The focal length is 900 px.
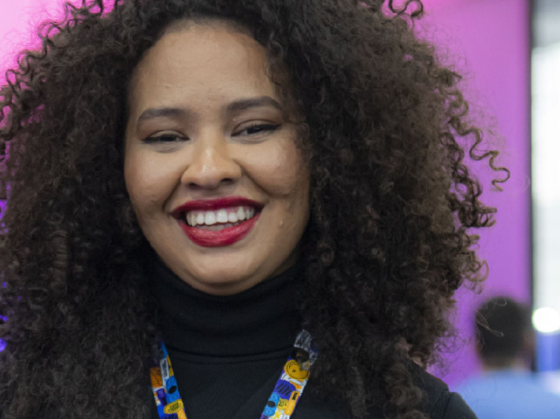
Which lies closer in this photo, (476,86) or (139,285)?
(139,285)

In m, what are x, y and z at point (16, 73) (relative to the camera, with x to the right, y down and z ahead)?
(-0.52, -0.27, 1.75)

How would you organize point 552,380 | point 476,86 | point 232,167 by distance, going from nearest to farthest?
point 232,167 < point 476,86 < point 552,380

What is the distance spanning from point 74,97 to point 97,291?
1.21ft

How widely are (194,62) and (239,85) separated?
0.29ft

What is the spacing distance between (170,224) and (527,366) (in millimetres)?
2961

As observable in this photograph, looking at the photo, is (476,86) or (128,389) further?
(476,86)

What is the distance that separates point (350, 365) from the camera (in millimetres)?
1595

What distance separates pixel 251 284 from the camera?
156 cm

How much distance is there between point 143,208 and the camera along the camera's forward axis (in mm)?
1541

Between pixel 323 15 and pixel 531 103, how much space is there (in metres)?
3.71

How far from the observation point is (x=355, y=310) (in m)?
1.65

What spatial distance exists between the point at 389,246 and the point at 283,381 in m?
0.32

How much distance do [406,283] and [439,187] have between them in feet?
0.66

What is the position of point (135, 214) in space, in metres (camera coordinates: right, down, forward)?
(-0.26, 0.01, 1.65)

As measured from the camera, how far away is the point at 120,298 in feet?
5.53

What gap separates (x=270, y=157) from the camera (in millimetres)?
1503

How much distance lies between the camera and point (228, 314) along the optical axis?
5.18ft

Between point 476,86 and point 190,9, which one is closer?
point 190,9

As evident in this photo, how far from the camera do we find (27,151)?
1.70 metres

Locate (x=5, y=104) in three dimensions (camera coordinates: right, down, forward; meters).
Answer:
(-0.53, -0.20, 1.73)

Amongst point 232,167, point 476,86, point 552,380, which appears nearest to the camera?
point 232,167

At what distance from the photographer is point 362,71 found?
1635mm
